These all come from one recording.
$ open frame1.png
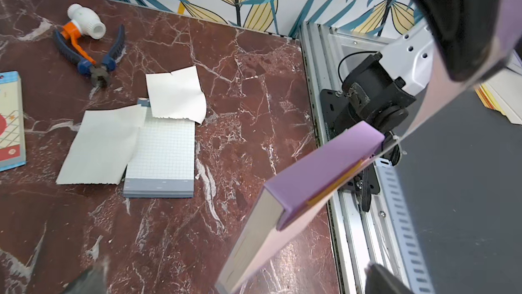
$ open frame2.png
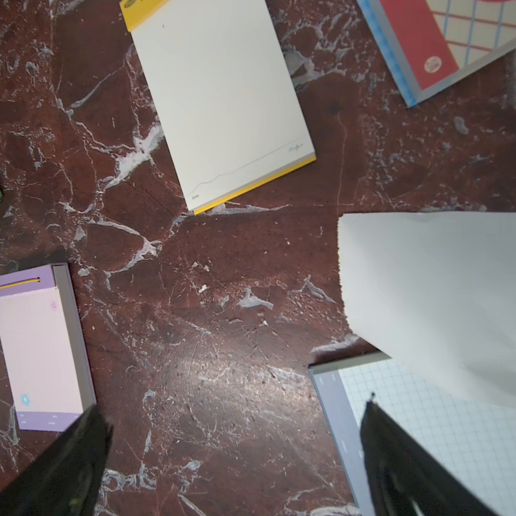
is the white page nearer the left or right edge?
Right.
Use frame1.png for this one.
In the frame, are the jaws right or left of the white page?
Right.
